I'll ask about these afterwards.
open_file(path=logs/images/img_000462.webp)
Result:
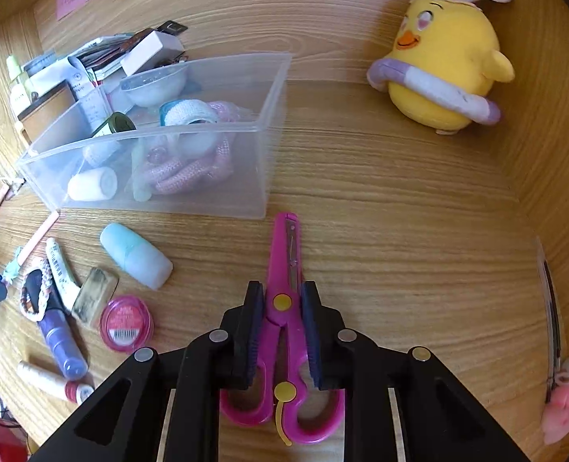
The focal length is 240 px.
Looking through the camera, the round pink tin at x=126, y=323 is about 4.2 inches away.
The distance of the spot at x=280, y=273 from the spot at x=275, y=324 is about 1.0 inches.
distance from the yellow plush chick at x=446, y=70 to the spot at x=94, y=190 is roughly 12.9 inches
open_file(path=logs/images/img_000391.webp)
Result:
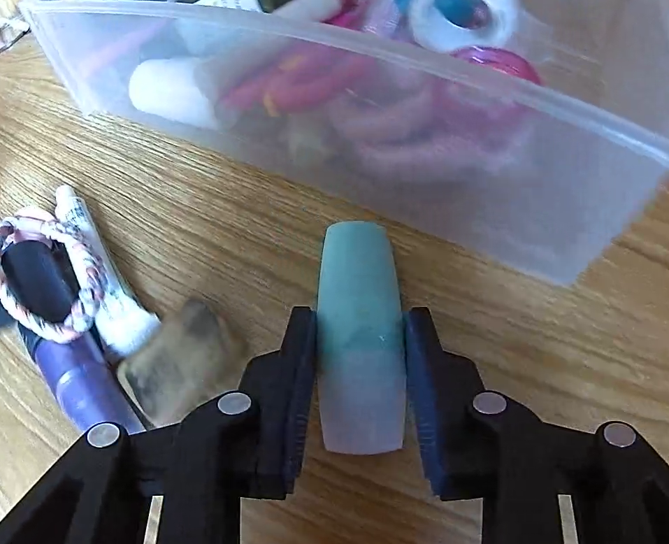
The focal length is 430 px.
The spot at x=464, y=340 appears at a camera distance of 5.0 inches.
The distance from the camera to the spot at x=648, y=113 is 3.6 inches.
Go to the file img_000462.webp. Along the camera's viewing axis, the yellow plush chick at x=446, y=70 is 6.0 inches out.
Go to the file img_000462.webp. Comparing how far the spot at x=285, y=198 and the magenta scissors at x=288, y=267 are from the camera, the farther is the spot at x=285, y=198.
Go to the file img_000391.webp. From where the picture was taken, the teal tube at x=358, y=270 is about 4.8 inches away.
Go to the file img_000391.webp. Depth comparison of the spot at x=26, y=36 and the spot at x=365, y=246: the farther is the spot at x=26, y=36.
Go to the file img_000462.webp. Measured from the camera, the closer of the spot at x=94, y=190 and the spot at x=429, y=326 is the spot at x=429, y=326.
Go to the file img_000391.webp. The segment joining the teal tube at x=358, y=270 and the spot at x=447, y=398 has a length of 2.1 inches.
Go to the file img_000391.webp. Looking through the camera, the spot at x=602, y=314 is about 4.8 inches away.
